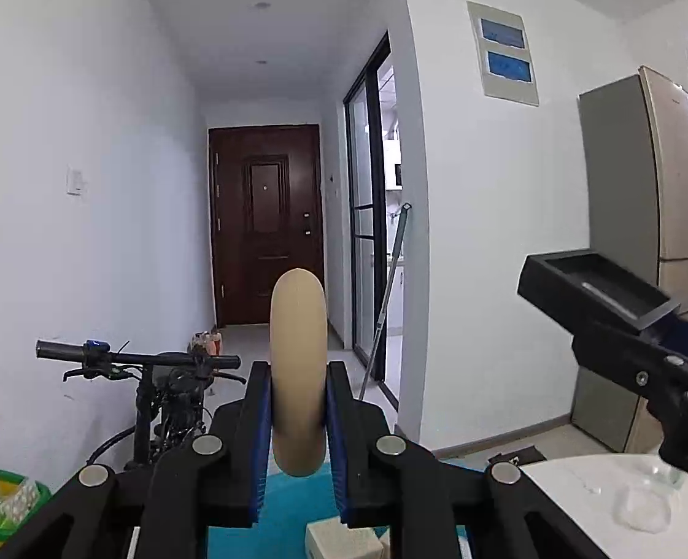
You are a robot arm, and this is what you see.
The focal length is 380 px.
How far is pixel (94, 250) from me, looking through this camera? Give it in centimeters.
I'd say 113.8 cm.
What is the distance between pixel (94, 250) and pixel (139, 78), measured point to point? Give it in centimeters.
Close to 98.3 cm.
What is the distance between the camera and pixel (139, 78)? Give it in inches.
The depth is 58.6 in.
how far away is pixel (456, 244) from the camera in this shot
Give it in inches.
It's roughly 58.8 in from the lens.
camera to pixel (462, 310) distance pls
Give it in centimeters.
The camera is 153.9 cm from pixel (462, 310).
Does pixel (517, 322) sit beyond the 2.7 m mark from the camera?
no
